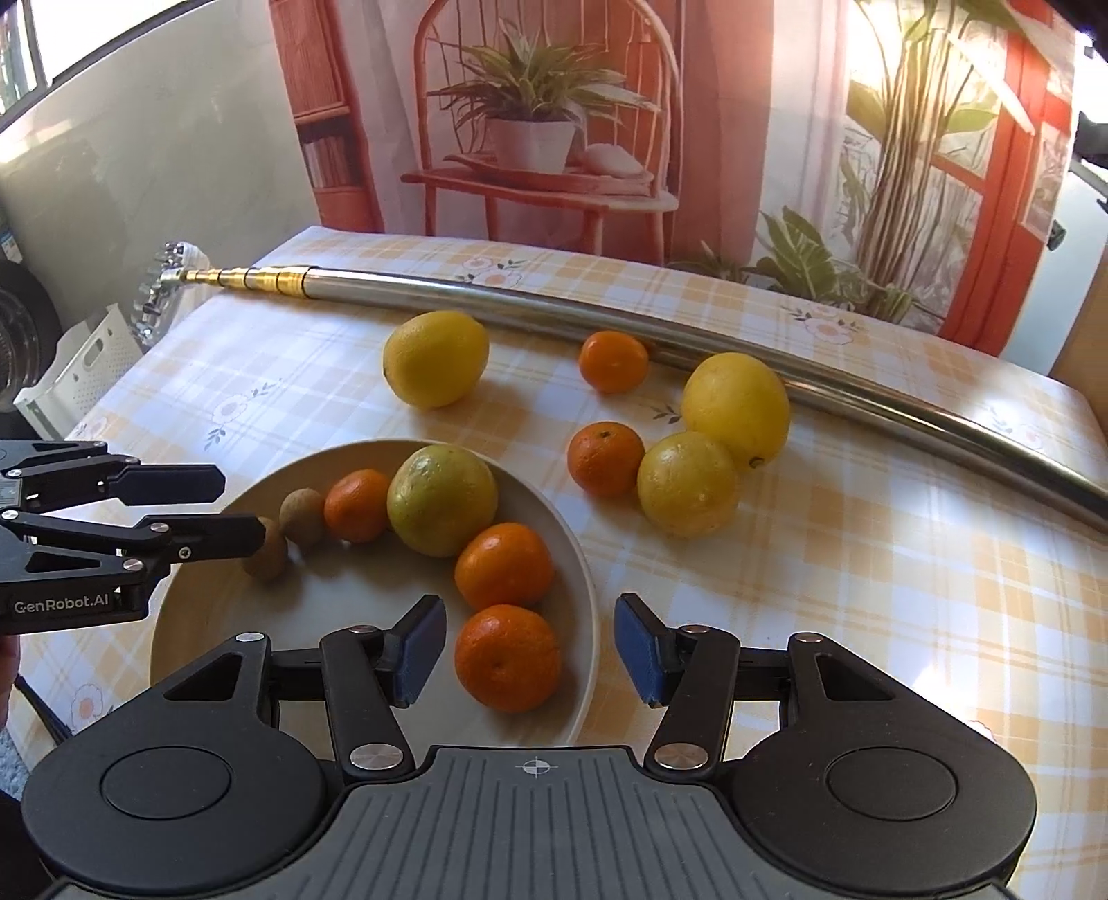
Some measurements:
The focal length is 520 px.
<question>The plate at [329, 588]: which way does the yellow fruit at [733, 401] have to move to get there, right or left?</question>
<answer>left</answer>
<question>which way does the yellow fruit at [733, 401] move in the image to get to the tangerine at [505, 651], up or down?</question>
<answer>down</answer>
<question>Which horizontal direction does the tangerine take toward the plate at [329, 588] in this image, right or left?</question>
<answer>left</answer>
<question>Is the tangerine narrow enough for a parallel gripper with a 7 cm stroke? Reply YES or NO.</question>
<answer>YES</answer>
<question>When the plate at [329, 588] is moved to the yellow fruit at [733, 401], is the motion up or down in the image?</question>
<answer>up</answer>
